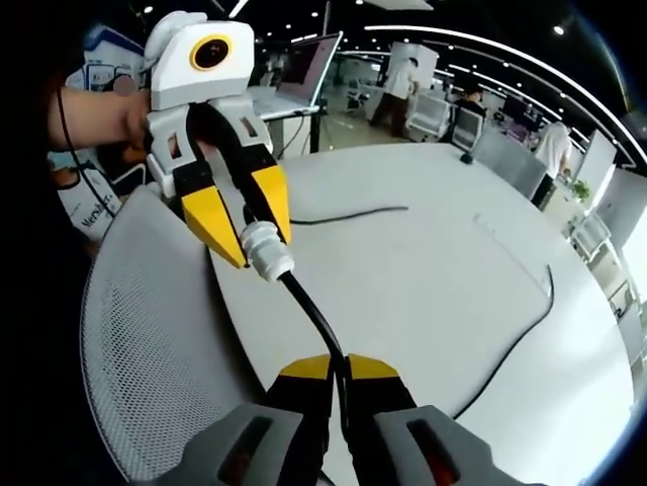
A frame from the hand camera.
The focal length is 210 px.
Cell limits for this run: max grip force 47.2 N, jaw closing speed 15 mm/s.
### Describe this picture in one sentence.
Two grippers with yellow-and-black fingers work on a black cable and a white ribbed part above a pale table, with an office and a few people in the background.

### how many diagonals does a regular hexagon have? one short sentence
A regular hexagon has nine diagonals.

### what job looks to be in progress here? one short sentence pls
A black cable is being fitted through a white ribbed connector using two grippers.

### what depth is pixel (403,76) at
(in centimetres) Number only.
231

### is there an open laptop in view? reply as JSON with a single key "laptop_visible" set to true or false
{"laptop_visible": true}

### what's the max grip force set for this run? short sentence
The maximum grip force is 47.2 N.

